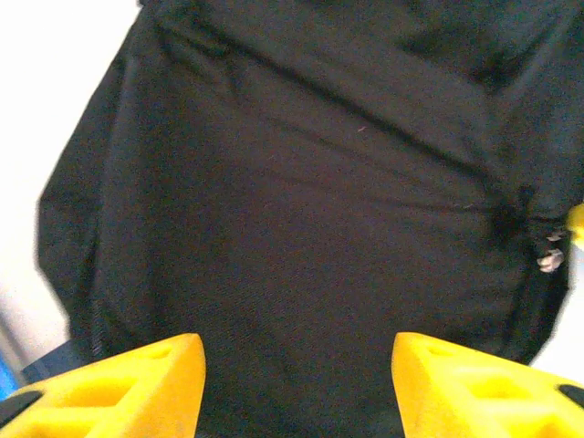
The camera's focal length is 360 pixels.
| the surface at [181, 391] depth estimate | 77 mm |
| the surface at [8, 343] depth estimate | 209 mm |
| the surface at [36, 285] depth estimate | 216 mm |
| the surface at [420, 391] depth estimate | 75 mm |
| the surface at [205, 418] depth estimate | 207 mm |
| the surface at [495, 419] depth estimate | 56 mm |
